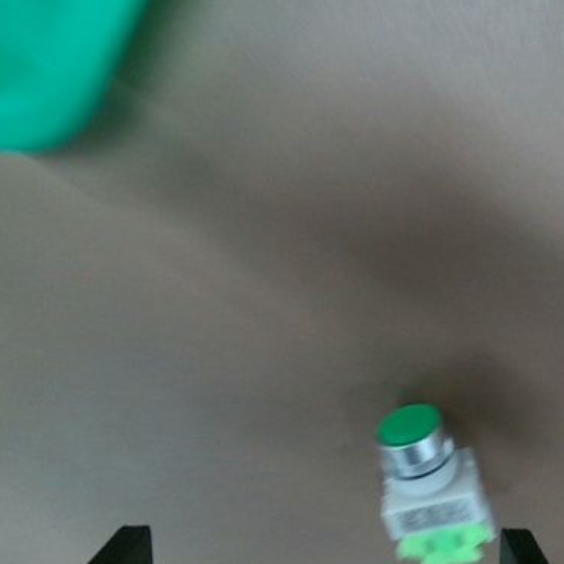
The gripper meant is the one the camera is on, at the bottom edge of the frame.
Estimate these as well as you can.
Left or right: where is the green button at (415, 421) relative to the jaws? right
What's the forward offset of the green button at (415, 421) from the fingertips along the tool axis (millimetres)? 61 millimetres
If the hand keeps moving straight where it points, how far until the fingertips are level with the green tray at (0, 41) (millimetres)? 34 millimetres
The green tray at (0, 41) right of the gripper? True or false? false
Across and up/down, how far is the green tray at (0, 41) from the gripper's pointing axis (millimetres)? left by 105 millimetres, up by 148 millimetres
